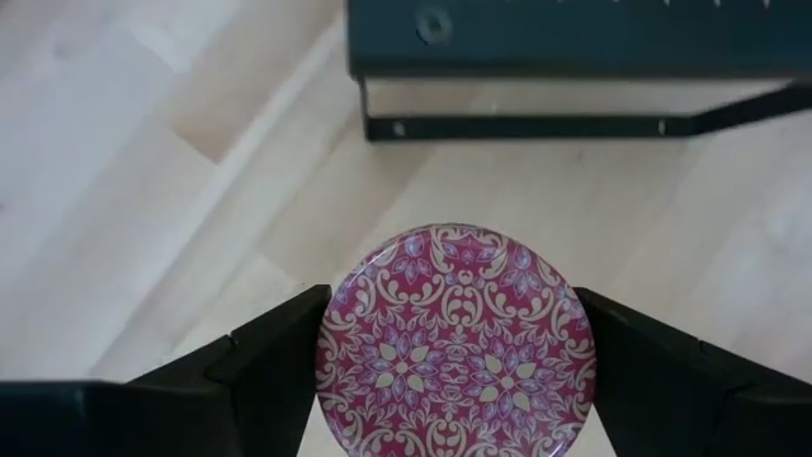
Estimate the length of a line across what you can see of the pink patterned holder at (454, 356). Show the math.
Real span ≈ 5.7 cm
Edges: (319, 340), (593, 340)
Span in pixels = 593 - 319 = 274 px
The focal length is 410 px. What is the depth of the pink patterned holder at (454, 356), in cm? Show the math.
Depth = focal length × real span / span in pixels = 410 × 5.7 / 274 = 8.5 cm
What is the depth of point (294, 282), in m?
0.243
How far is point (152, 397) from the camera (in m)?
0.043
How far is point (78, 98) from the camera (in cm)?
22.7
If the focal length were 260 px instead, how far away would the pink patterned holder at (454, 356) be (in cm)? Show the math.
Depth = focal length × real span / span in pixels = 260 × 5.7 / 274 = 5.4 cm
